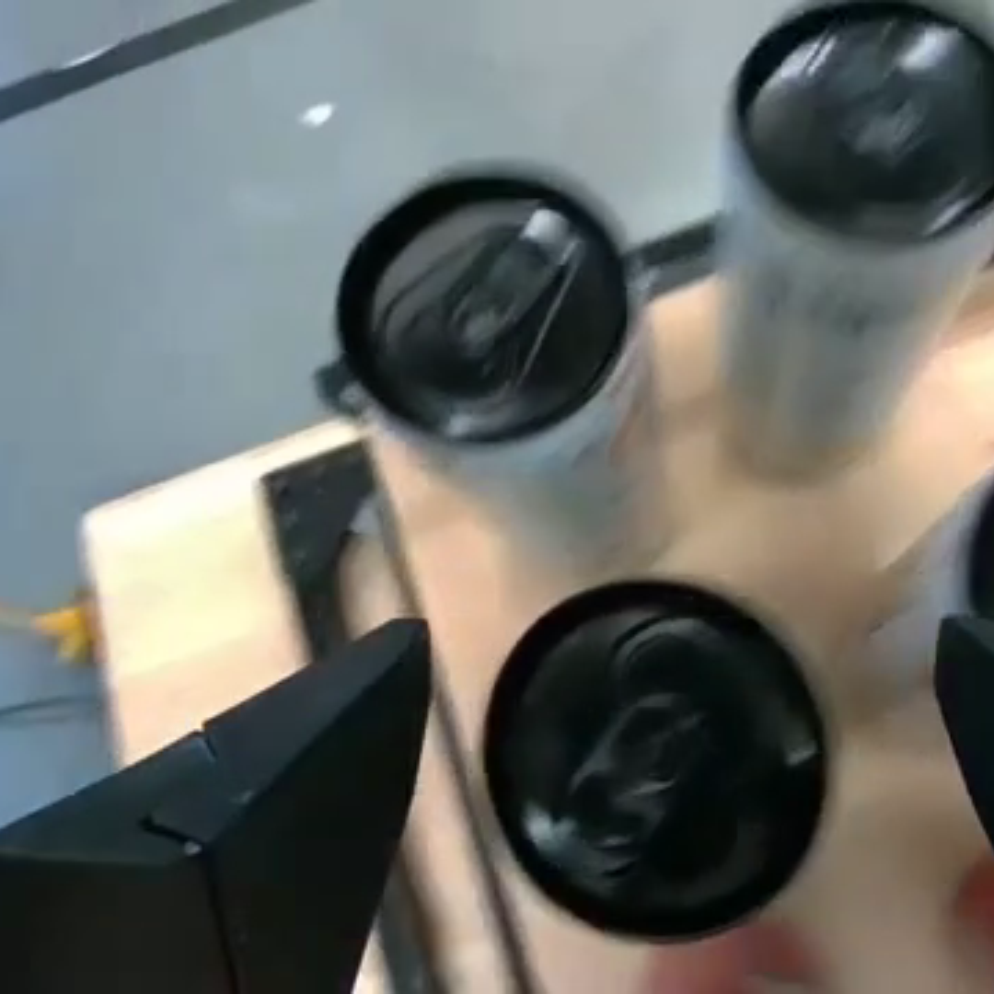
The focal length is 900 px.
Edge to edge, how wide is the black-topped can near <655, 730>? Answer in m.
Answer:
roughly 0.052 meters
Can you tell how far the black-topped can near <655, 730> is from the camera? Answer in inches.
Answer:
roughly 5.3 inches
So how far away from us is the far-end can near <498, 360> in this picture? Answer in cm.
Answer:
roughly 15.4 centimeters
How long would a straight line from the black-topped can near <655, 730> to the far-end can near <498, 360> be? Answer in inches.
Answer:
roughly 2.7 inches
